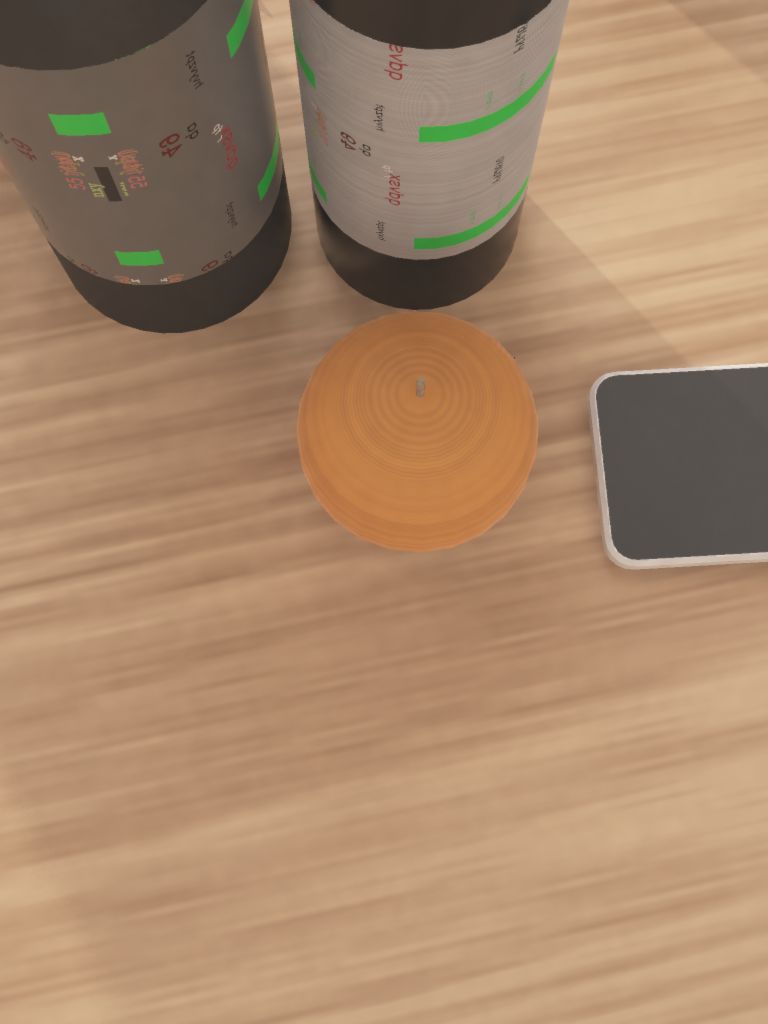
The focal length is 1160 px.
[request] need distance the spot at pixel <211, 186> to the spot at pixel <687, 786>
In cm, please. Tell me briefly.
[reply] Somewhere around 24.4 centimeters.
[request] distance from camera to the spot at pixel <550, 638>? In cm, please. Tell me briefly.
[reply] Somewhere near 39.7 centimeters.
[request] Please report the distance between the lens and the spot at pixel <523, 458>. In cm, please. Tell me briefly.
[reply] 35.9 centimeters from the camera.
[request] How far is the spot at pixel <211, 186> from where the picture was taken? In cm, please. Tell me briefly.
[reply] About 34.5 centimeters.
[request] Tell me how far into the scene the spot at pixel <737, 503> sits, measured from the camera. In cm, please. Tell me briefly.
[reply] Around 40.0 centimeters.
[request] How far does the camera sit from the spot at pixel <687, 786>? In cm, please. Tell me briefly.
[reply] 38.4 centimeters, roughly.
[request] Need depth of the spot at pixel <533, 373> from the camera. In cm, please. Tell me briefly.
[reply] It's roughly 42.1 centimeters from the lens.
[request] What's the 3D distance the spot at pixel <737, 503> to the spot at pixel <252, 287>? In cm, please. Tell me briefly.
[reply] Estimated: 18.7 centimeters.
